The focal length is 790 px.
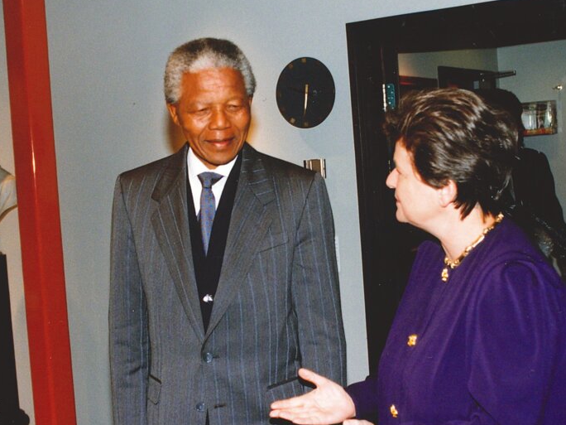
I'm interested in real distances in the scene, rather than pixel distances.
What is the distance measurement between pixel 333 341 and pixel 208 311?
1.11ft

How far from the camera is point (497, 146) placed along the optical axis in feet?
5.42

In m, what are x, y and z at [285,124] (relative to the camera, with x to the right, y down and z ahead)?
(0.01, -0.42, 3.72)

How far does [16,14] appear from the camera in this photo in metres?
3.84

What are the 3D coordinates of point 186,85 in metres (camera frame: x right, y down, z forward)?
(-0.26, -0.34, 2.08)

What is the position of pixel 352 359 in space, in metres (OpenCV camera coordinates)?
(0.32, 0.68, 3.70)

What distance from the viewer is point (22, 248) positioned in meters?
3.97

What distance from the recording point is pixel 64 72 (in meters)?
4.39

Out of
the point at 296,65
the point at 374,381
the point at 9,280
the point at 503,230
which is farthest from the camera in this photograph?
the point at 9,280

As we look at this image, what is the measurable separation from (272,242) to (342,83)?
169cm

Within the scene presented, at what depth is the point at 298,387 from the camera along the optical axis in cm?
209

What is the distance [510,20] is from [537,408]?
2.04 metres

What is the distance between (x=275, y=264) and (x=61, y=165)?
2.76 meters

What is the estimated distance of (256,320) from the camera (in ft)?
6.59

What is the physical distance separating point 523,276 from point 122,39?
3.13 meters

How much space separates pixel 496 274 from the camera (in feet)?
5.00

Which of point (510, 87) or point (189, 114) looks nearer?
point (189, 114)

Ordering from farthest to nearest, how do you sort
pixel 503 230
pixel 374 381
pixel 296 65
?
pixel 296 65, pixel 374 381, pixel 503 230

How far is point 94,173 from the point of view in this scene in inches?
170

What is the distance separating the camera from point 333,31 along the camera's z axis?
11.6ft

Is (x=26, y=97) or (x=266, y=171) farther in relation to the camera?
(x=26, y=97)

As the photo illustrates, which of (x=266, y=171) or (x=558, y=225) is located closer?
(x=266, y=171)

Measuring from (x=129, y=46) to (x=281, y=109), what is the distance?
1005 millimetres
